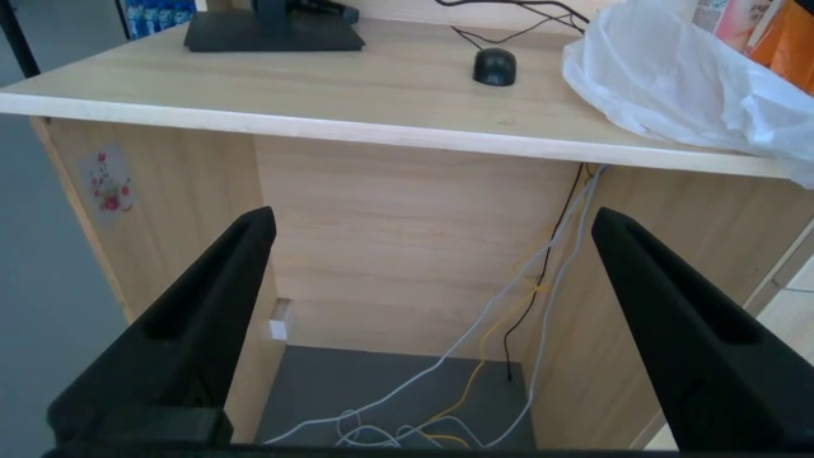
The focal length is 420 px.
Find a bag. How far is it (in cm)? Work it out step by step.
Position in the image: (674, 87)
Opposite edges: (681, 142), (715, 37)
Apparent size = √((715 - 681)² + (142 - 37)²) = 110 px
True size ≈ 9.2 cm
Distance = focal length · true size / apparent size = 420 · 9.2 / 110 = 35.1 cm
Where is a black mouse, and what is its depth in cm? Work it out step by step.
Position in the image: (496, 62)
Opposite edges: (474, 64), (516, 69)
Apparent size = √((516 - 474)² + (69 - 64)²) = 42 px
True size ≈ 5.2 cm
Distance = focal length · true size / apparent size = 420 · 5.2 / 42 = 52.0 cm
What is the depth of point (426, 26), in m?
0.723
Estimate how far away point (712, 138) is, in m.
0.376
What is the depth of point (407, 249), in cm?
108.8
